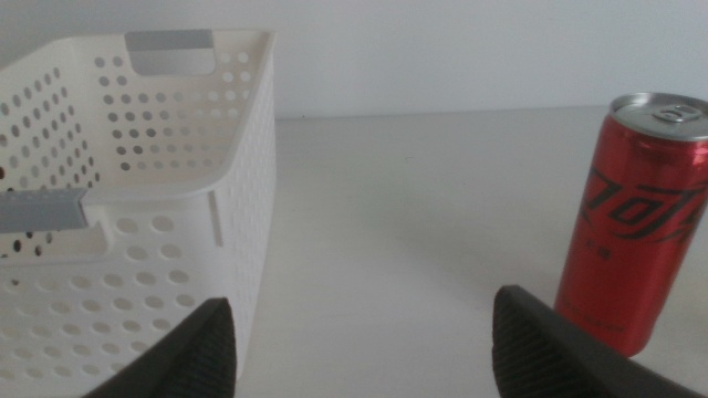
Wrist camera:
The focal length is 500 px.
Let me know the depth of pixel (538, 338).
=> Pixel (538, 338) sits about 9.4 centimeters away.
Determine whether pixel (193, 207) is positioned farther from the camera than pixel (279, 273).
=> No
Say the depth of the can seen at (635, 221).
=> I'd say 23.3 centimeters.
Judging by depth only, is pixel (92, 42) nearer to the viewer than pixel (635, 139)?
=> No
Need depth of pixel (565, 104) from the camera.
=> Roughly 63.6 centimeters.
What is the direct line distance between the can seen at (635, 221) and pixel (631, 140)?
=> About 4.0 centimeters.
